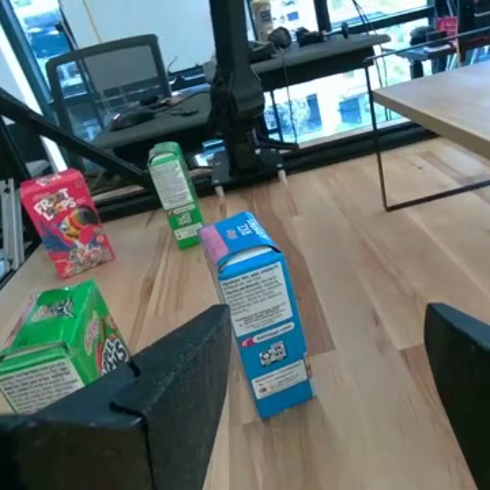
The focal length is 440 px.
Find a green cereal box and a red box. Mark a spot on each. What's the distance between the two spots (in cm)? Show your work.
Green cereal box: pixel (166, 165), depth ≈ 53.0 cm
Red box: pixel (55, 195), depth ≈ 54.5 cm
Offset in the image plane ≈ 14.8 cm
Depth offset = 54.5 - 53.0 = 1.5 cm
Straight-line distance = √(offset in the image plane² + depth offset²) = √(14.8² + 1.5²) = 14.9 cm
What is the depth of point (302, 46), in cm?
127.8
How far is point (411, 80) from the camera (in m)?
0.49
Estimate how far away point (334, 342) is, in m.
0.36
